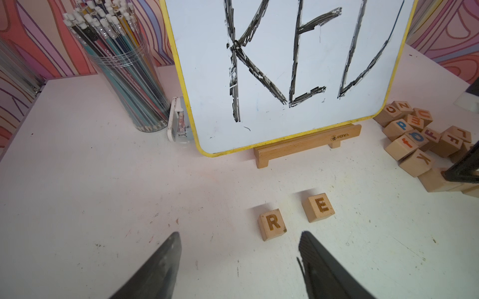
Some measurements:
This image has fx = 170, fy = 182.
**Question:** Hey, how wide's the light-wood cube at pixel (270, 220)?
**Answer:** 1.3in

